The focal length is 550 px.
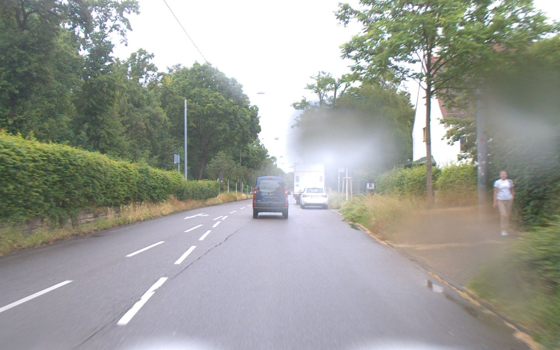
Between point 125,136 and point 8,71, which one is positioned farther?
point 125,136

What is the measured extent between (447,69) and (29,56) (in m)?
17.3

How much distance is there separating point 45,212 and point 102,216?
462 centimetres

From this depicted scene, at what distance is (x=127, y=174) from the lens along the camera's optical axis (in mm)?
22587

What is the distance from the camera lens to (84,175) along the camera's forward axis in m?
17.4

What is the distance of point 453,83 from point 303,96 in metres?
59.2

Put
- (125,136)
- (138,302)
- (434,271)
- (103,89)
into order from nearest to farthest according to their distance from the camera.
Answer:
(138,302), (434,271), (103,89), (125,136)

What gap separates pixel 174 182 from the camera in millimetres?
31224

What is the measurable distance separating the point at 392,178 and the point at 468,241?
23564mm

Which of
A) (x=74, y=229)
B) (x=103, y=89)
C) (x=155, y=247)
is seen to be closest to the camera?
(x=155, y=247)

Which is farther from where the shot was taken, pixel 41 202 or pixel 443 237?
pixel 41 202

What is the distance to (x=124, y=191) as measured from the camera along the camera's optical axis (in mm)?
22415

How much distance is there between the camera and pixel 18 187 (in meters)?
13.6

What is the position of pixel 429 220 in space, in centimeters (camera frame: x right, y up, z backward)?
(395, -115, -1439)

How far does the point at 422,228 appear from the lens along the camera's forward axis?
1414cm

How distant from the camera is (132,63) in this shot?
66.4m

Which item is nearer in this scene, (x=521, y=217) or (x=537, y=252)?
(x=537, y=252)

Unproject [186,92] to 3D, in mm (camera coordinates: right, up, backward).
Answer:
(-12879, 10827, -75025)

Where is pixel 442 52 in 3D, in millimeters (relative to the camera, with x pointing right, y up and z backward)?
(4214, 3037, -14171)

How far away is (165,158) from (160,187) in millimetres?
34972

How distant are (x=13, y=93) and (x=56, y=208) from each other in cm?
936

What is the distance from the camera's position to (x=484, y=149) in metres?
18.1

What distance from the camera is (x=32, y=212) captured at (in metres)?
14.6
